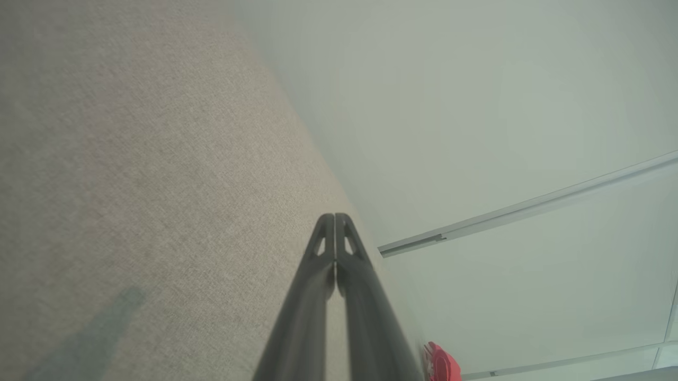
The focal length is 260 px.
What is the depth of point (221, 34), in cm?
29.4
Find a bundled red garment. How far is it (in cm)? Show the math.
Location: (443, 366)
Opposite edges: (428, 363), (454, 359)
Apparent size = sqrt((454 - 428)**2 + (363 - 359)**2) = 26 px
True size ~ 5.3 cm
Distance = focal length * true size / apparent size = 260 * 5.3 / 26 = 53.0 cm
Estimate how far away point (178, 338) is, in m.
0.141
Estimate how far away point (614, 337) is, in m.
1.132
